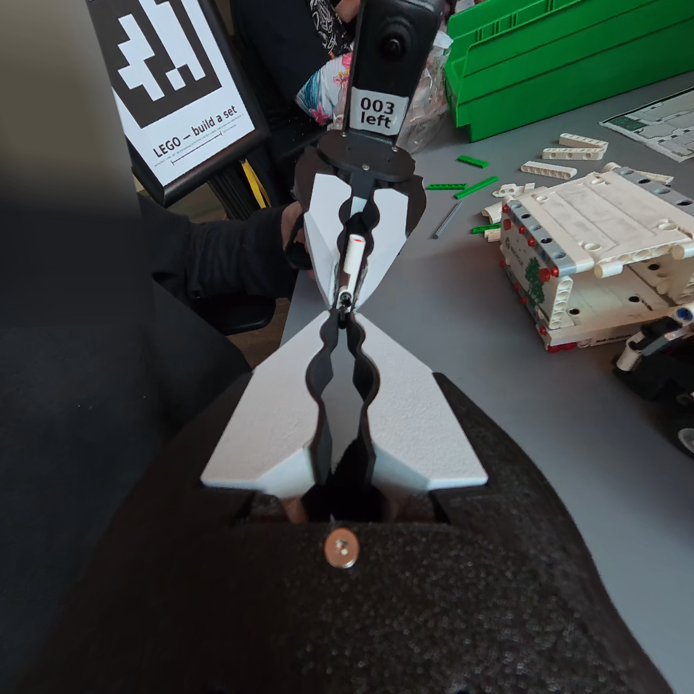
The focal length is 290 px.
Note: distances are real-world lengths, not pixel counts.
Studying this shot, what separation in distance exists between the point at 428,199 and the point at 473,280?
0.16 meters

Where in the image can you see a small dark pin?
(342, 319)

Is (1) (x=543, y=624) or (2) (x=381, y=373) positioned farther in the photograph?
(2) (x=381, y=373)

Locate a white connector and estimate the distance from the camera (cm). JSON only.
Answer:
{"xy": [352, 257], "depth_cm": 14.7}

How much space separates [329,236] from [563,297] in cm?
13.9

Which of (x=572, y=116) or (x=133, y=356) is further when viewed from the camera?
(x=572, y=116)

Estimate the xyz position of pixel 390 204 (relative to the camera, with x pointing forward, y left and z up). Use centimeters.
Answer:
(19.2, -2.9, 9.4)

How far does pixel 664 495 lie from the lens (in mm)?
137

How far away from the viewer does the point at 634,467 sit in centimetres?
14.6

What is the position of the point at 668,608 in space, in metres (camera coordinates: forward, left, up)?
(0.117, -0.129, -0.105)

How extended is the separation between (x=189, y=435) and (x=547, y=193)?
0.829ft

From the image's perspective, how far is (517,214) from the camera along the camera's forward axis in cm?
19.8

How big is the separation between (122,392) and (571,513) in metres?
0.32

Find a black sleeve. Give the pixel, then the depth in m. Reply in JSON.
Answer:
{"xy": [235, 246], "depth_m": 0.360}

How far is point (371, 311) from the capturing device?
0.27 m

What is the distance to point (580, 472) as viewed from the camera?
15.2 centimetres

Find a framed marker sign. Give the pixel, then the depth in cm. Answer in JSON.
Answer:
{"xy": [172, 86], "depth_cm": 41.4}

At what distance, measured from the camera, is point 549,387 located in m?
0.18

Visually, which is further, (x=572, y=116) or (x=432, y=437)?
(x=572, y=116)

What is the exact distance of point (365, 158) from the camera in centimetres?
20.8

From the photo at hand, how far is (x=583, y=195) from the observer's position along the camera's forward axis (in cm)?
18.6

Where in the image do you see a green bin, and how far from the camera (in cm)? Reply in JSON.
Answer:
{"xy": [563, 67], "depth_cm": 32.7}
